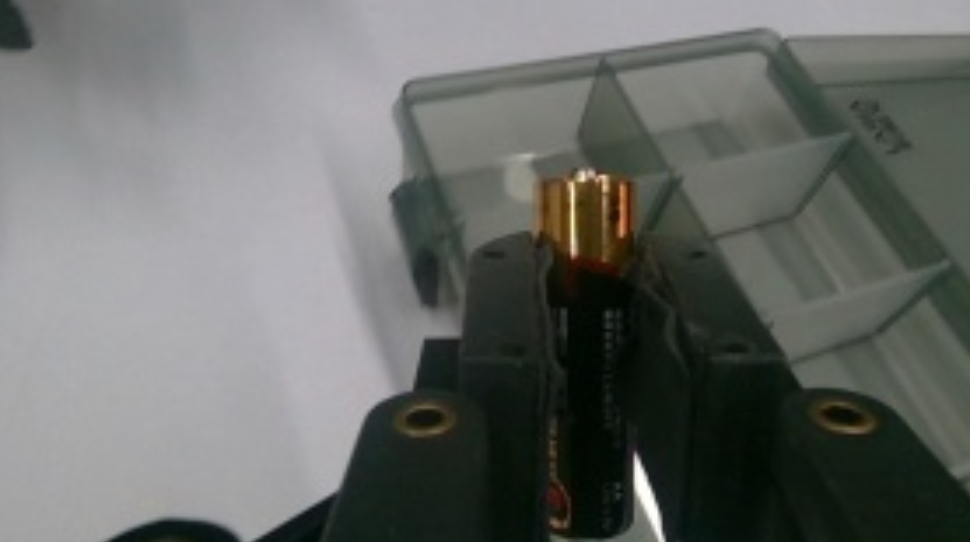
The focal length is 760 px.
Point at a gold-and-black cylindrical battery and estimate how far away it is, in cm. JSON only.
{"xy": [586, 204], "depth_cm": 9.6}
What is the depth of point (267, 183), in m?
0.242
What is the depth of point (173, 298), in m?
0.215
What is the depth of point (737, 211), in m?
0.243
